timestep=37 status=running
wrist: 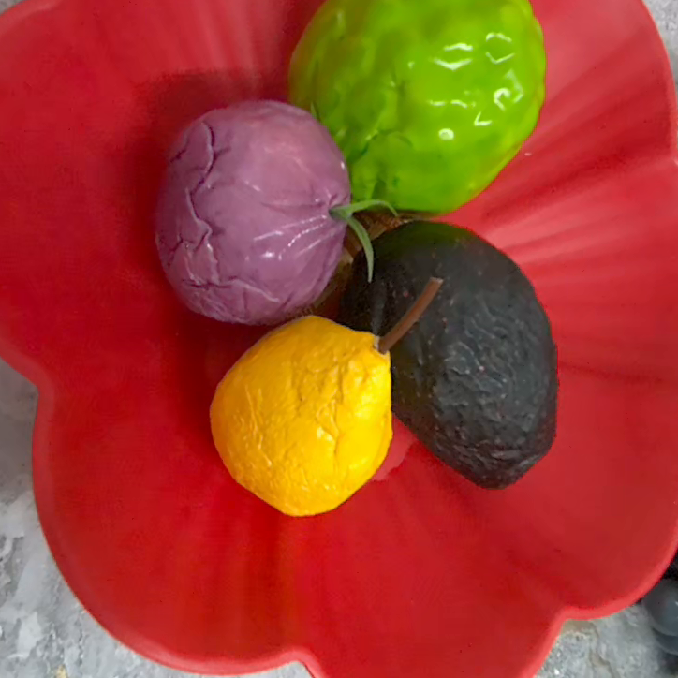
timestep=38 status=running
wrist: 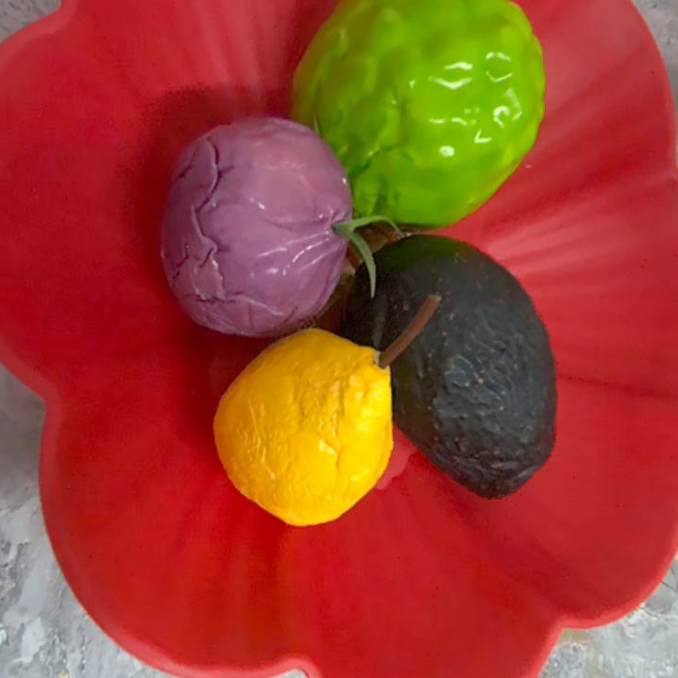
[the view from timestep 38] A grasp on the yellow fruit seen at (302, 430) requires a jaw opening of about 53 millimeters.
